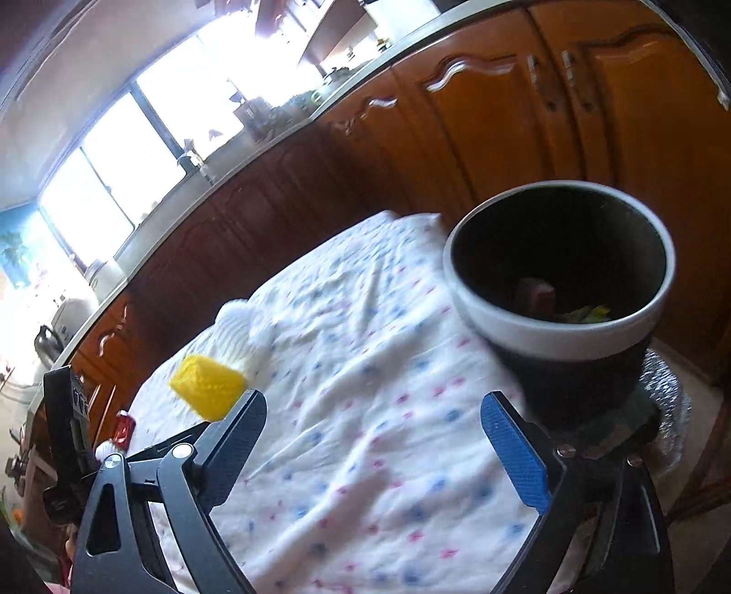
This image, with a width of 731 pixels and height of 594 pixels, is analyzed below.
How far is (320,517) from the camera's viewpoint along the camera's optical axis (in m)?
0.14

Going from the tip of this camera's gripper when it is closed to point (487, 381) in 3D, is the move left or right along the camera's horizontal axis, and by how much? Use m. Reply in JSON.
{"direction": "right", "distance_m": 0.072}

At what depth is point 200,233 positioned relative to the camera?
128.9 centimetres

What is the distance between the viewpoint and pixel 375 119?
0.82 metres

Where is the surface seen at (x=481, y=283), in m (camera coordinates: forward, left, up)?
(0.248, -0.102, 0.029)

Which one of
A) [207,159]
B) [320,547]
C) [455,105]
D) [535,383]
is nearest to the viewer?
[320,547]

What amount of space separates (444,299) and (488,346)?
5.6 centimetres

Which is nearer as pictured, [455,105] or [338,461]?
[338,461]

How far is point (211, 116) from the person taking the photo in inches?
56.28

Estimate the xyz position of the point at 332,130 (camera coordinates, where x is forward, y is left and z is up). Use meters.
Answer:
(1.170, 0.192, 0.903)

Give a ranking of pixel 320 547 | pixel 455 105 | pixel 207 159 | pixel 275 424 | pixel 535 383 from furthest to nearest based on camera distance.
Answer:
pixel 207 159, pixel 455 105, pixel 275 424, pixel 535 383, pixel 320 547

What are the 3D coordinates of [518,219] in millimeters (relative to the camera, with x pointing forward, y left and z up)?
(258, -156, 101)

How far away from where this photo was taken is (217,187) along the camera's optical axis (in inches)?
48.21

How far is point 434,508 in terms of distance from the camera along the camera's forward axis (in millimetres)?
125

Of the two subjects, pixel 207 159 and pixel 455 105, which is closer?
pixel 455 105

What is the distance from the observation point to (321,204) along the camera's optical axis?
1.50 metres

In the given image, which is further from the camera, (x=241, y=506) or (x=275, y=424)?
(x=275, y=424)

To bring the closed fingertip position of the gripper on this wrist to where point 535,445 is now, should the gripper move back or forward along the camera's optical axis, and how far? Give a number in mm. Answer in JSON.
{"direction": "back", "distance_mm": 58}

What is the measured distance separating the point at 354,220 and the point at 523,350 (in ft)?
5.21

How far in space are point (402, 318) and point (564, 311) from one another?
8.31 inches

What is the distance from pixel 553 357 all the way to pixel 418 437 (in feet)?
0.32

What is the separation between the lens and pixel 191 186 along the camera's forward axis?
5.111ft

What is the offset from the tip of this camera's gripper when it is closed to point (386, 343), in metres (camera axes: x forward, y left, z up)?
(0.096, -0.011, 0.013)

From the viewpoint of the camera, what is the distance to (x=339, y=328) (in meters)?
0.28

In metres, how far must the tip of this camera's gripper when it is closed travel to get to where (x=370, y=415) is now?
0.08

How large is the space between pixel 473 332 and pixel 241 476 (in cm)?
24.0

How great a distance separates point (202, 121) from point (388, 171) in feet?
5.20
